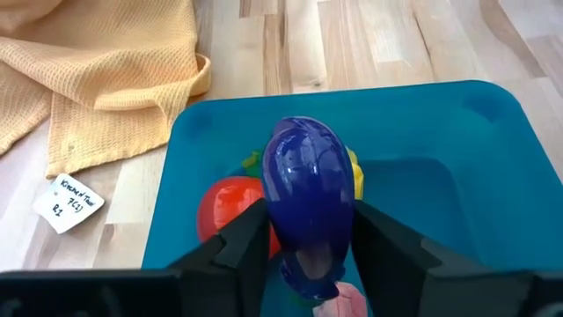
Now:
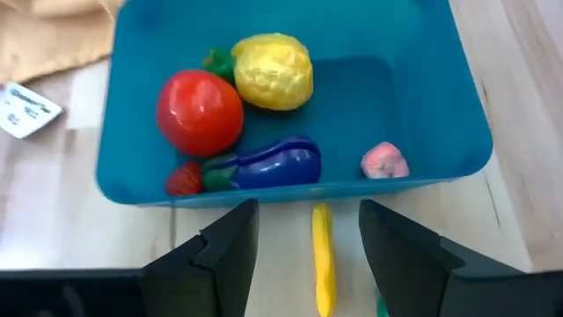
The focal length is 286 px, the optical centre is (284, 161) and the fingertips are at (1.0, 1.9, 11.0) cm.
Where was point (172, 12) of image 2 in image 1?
[225, 120]
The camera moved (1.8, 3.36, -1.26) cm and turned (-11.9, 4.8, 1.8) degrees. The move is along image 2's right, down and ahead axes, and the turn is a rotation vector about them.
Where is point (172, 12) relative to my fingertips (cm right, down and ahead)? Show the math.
Match in image 1: (225, 120)
Lens distortion: small
With the camera's turn undone = (225, 120) rotated by (11.9, -4.8, -1.8) degrees = (193, 57)
Disparity in y = 57 - 12 = 45 px
Pixels from centre = 57 - 161 = -104 px
Depth = (focal length * move down - pixels from centre * move ahead) / disparity = (286 * 3.36 - (-104) * (-1.26)) / 45 = (960.96 - 131.04) / 45 = 829.92 / 45 = 18.4 cm
Right of the camera = (x - centre x) * depth / focal length = (172 - 284) * 18.4 / 286 = -7.2 cm
Down from the camera = (y - centre y) * depth / focal length = (12 - 161) * 18.4 / 286 = -9.6 cm
Offset = (right, down, depth) - fingertips = (-7.2, -9.6, 18.4) - (1.0, 1.9, 11.0) = (-8.2, -11.5, 7.4) cm
Between the fingers? no
